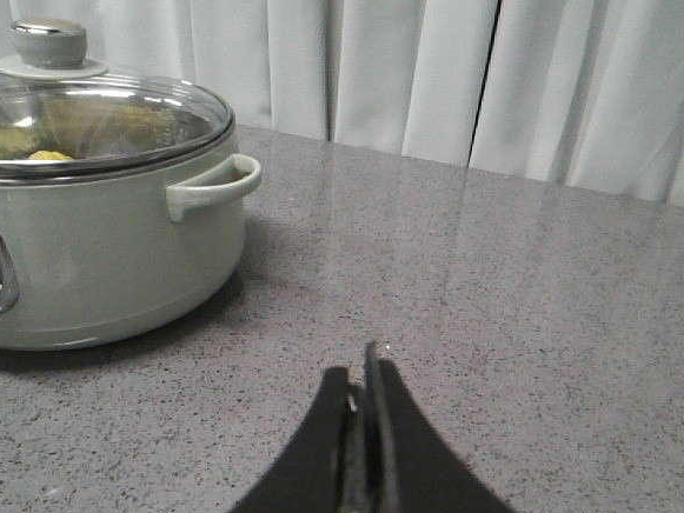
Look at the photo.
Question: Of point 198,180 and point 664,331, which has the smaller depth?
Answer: Point 198,180.

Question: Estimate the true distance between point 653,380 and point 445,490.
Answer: 16.2 in.

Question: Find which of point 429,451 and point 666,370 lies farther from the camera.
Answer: Point 666,370.

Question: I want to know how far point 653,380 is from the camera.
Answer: 16.5 in.

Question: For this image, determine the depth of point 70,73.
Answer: 15.7 in.

